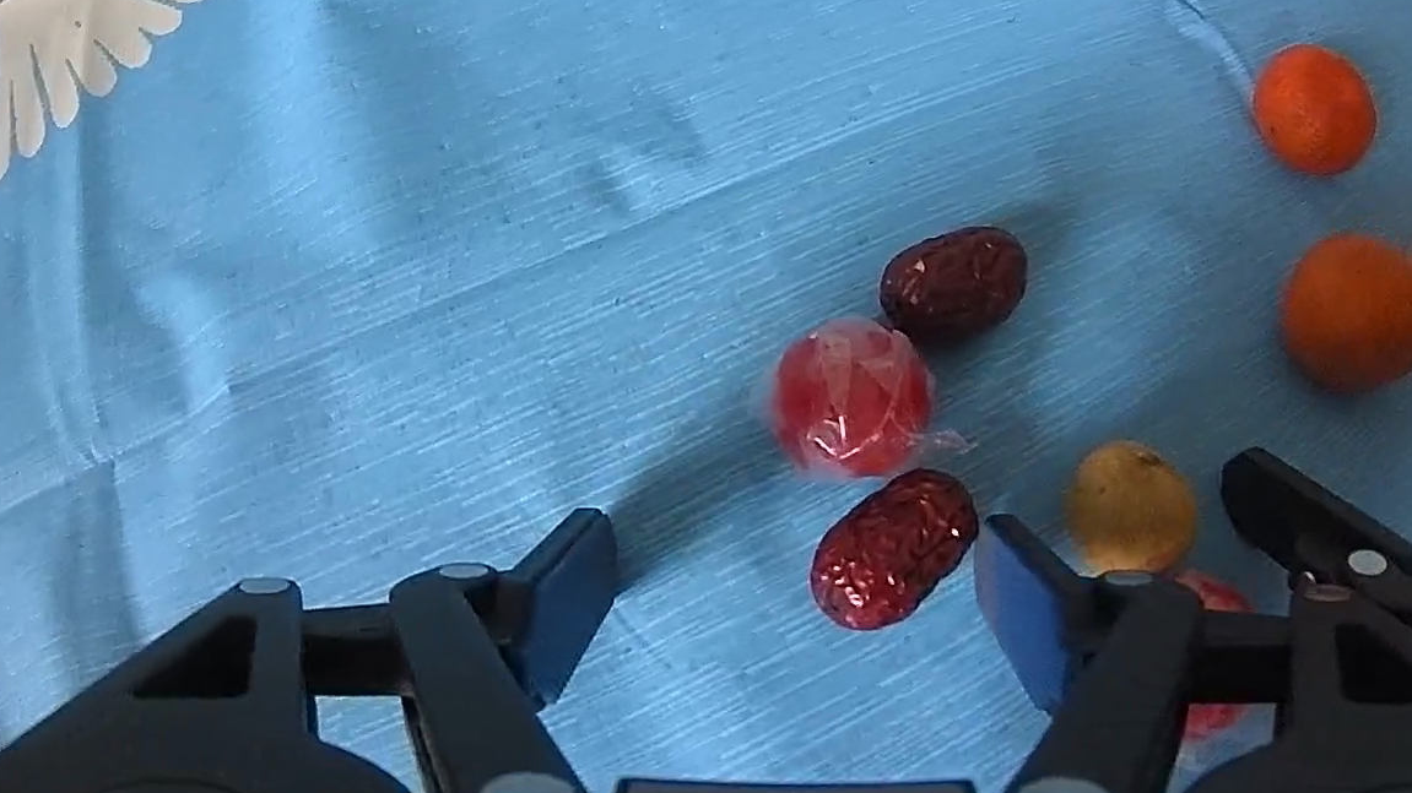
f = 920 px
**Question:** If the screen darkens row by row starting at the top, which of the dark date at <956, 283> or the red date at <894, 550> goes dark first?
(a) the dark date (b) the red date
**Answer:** a

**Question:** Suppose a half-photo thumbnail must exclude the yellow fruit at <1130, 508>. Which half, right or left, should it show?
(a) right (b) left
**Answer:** b

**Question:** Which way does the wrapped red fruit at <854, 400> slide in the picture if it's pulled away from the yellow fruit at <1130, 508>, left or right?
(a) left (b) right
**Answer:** a

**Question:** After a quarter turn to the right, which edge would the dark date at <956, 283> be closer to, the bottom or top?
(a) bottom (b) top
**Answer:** a

